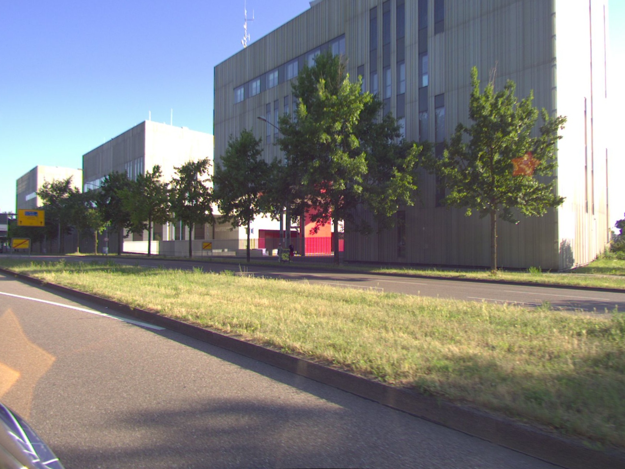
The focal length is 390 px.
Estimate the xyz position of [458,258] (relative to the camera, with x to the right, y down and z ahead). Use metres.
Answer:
(9.90, 1.57, 25.92)

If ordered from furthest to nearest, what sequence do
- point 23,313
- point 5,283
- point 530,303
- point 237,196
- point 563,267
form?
1. point 237,196
2. point 563,267
3. point 5,283
4. point 530,303
5. point 23,313

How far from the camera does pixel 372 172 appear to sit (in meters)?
23.5

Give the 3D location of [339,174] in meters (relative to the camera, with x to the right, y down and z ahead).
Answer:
(1.76, -3.79, 25.20)

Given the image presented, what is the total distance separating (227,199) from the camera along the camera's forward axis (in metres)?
32.8

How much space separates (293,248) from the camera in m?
38.0

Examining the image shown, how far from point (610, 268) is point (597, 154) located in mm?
12328

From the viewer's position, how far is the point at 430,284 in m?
16.0

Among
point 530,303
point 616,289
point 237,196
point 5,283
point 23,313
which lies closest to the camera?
point 23,313

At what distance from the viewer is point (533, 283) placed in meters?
15.3

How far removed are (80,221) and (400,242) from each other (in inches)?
2246

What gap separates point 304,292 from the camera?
9556 millimetres

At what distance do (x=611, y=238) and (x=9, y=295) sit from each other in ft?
138

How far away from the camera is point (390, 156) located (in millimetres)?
22861

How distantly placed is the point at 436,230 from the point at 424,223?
1.12 meters

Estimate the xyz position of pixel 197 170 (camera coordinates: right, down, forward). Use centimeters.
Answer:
(-1106, -600, 3802)

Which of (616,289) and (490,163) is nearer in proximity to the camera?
(616,289)

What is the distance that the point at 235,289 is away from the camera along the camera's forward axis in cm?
1043

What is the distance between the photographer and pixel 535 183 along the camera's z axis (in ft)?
52.8

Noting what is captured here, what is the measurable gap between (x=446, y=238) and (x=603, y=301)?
16206 millimetres

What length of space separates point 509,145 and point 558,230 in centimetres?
760

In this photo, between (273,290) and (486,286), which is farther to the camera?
(486,286)

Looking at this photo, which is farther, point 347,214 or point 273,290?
point 347,214
